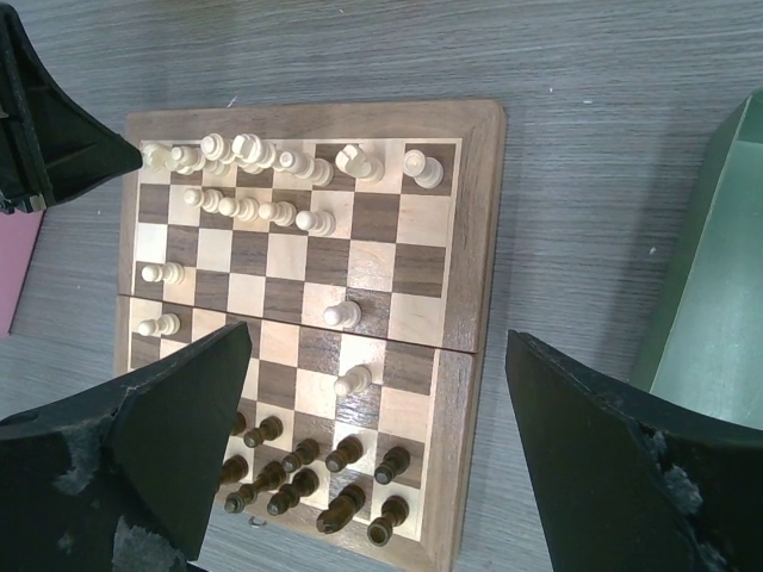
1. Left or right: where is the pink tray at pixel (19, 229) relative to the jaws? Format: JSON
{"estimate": "left"}
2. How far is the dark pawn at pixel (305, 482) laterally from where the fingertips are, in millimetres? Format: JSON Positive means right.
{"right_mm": -47}
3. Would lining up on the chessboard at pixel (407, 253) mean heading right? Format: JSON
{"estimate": true}
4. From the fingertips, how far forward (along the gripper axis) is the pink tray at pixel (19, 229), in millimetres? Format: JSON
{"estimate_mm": 226}
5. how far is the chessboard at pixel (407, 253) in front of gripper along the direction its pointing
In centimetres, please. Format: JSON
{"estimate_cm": 11.0}
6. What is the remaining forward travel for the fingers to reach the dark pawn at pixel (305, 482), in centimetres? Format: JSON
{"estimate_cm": 1.2}
